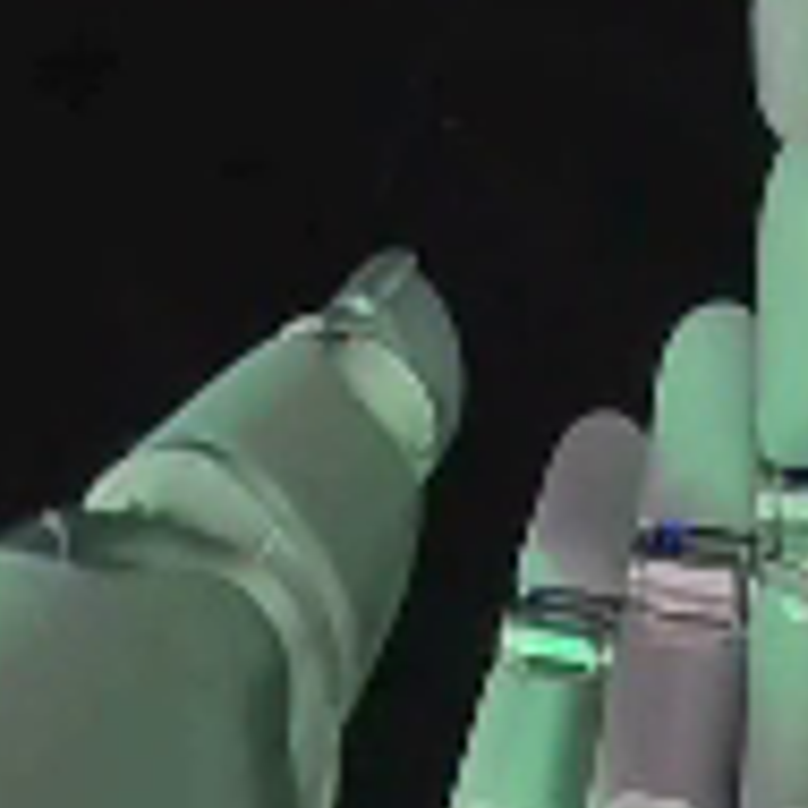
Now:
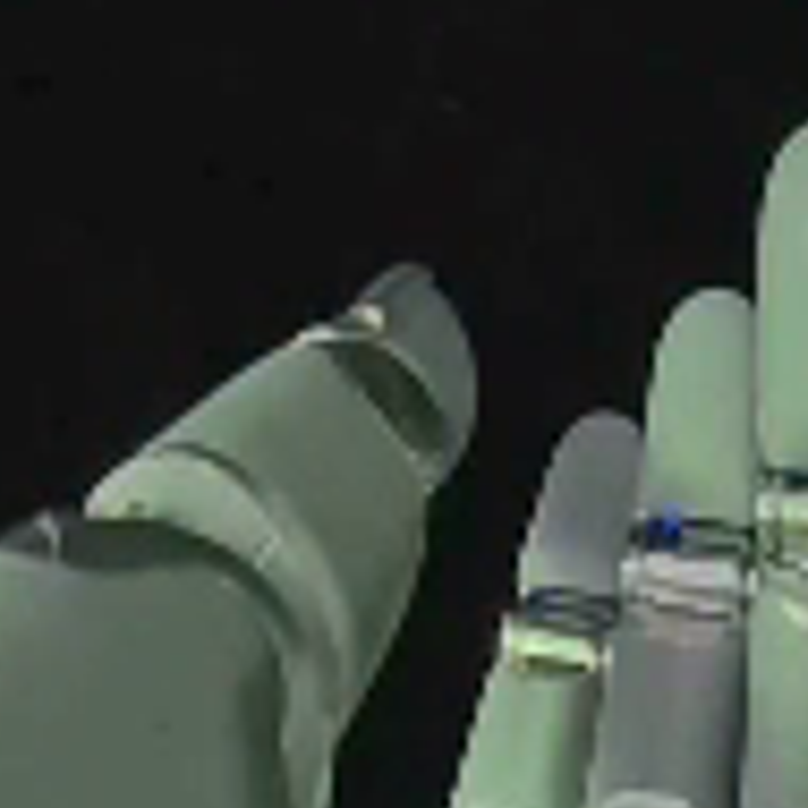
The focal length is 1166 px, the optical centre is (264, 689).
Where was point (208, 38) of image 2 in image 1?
[204, 28]
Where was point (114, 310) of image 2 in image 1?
[107, 293]
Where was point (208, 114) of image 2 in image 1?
[203, 104]
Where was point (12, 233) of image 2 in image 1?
[8, 214]
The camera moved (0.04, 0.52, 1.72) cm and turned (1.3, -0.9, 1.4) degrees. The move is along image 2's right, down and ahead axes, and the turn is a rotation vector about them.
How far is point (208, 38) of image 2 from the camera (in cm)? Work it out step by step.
Match in image 1: (204, 28)
Lens distortion: too large to triangulate
Estimated depth ≈ 63.6 cm
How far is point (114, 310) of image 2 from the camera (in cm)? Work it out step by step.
Match in image 1: (107, 293)
Lens distortion: too large to triangulate
Estimated depth ≈ 62.1 cm
